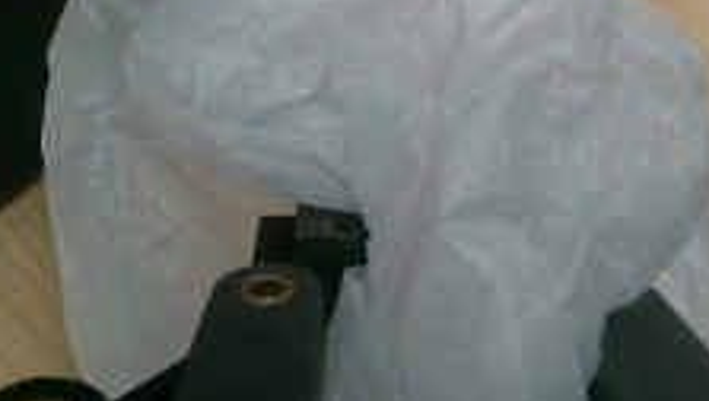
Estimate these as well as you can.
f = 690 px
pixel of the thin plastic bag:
(405, 77)
